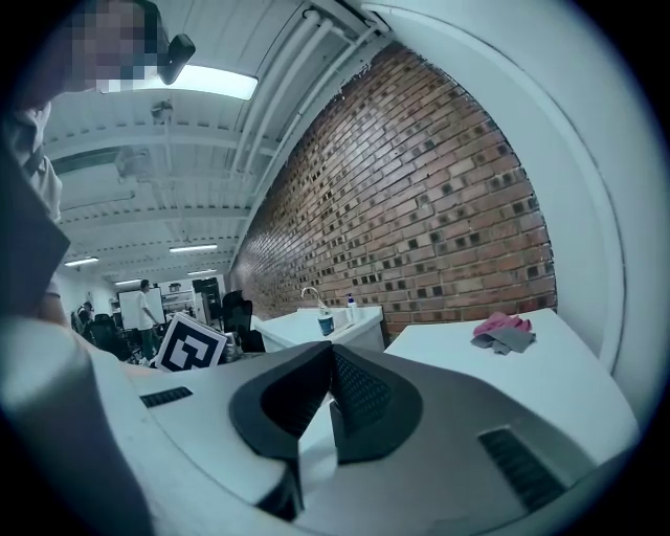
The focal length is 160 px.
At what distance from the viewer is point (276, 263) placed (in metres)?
1.933

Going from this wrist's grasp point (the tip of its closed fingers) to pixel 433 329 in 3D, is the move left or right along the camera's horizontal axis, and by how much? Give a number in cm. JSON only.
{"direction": "right", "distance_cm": 40.5}

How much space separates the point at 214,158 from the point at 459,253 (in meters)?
2.641

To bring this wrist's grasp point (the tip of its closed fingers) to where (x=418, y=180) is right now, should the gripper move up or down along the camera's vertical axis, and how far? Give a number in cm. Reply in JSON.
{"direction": "up", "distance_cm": 45.7}

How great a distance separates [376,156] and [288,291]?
1.551 meters

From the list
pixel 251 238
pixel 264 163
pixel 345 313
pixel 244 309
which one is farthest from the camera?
pixel 251 238

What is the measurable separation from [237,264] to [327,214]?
4093 millimetres

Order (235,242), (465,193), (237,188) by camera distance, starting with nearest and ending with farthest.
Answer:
(465,193) → (237,188) → (235,242)

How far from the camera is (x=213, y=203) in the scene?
2346mm

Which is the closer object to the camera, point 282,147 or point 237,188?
point 282,147

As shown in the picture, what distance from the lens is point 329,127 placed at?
999 millimetres

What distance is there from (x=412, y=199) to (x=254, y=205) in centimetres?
246.0

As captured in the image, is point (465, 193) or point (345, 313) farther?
point (345, 313)

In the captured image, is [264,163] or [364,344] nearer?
[364,344]

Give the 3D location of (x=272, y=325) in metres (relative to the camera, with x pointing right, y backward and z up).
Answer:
(-0.501, -1.173, -0.472)

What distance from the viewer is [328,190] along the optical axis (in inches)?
43.16

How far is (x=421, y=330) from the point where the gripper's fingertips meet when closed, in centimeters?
64.1

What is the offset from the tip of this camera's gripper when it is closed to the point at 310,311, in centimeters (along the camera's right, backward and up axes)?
(-21.7, -126.8, -35.3)

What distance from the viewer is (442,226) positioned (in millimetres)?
604

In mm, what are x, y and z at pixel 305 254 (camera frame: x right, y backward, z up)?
(-274, -1411, 101)

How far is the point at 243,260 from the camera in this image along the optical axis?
11.452 ft

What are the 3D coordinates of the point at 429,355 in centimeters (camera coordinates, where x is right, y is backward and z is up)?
(28.6, -40.2, -27.2)

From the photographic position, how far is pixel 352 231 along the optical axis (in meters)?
0.983

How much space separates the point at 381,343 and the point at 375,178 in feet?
3.100

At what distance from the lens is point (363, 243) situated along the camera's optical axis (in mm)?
930

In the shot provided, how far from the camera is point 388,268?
2.718ft

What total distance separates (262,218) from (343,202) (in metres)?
1.702
